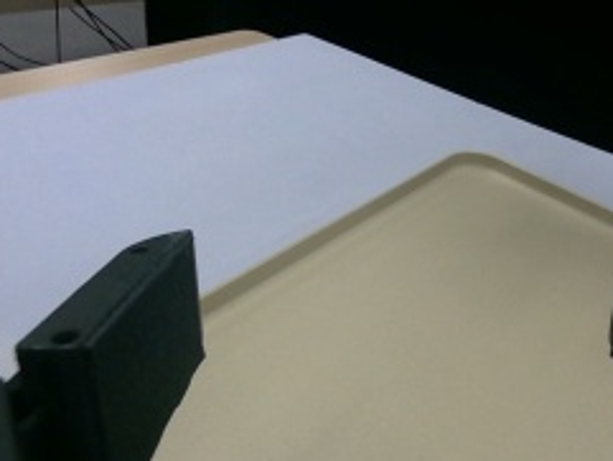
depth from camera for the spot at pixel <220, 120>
49.7 cm.
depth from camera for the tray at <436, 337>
29.7 cm.
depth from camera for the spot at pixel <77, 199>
37.7 cm.
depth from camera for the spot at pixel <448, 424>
25.3 cm.
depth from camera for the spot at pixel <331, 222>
35.8 cm.
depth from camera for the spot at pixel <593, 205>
41.4 cm.
